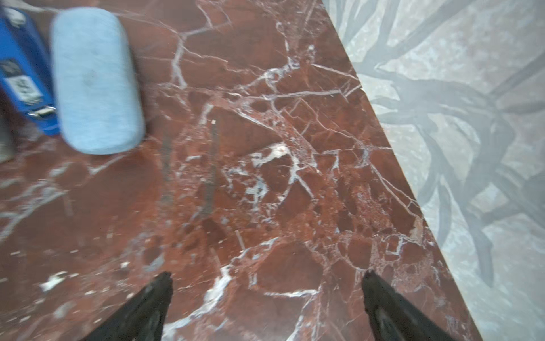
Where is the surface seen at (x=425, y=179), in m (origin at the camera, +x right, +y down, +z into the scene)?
(0.254, 0.012, 0.304)

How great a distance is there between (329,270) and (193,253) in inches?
5.78

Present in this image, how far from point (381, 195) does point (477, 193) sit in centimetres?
12.4

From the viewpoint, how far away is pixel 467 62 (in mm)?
241

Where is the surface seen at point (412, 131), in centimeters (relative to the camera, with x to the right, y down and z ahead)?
(23.8, -6.0, 31.0)

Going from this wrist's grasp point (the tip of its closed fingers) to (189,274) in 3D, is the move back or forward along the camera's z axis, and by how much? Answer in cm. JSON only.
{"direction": "forward", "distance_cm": 8.7}

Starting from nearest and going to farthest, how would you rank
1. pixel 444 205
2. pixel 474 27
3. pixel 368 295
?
1. pixel 368 295
2. pixel 474 27
3. pixel 444 205

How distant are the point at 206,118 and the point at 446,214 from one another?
36.9 cm

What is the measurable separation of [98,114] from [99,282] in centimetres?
13.8

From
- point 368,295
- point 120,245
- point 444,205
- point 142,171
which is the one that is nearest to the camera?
point 368,295

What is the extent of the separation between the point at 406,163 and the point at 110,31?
1.430 feet

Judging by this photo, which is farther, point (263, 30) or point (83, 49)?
point (263, 30)

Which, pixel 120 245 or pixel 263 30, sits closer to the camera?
pixel 120 245

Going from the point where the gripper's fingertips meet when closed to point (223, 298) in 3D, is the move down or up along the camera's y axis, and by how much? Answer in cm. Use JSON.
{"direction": "down", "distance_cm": 6.2}

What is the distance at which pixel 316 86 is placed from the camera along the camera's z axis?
291 millimetres

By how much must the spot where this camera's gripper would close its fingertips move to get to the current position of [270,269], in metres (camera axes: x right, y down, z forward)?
(0.007, 0.045, 0.105)

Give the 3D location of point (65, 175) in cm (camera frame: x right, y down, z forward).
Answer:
(-18.9, 0.3, 18.2)

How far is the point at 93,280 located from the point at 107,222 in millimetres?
46

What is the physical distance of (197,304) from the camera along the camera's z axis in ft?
0.578

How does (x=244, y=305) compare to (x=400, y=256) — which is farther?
(x=400, y=256)

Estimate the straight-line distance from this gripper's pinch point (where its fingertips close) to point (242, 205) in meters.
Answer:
0.122

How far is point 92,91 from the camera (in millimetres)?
174

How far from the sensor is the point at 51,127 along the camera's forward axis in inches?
7.17

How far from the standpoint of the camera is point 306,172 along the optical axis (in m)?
0.243

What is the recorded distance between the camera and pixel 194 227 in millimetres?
195

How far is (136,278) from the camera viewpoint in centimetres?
17.1

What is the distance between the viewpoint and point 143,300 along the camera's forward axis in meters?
0.075
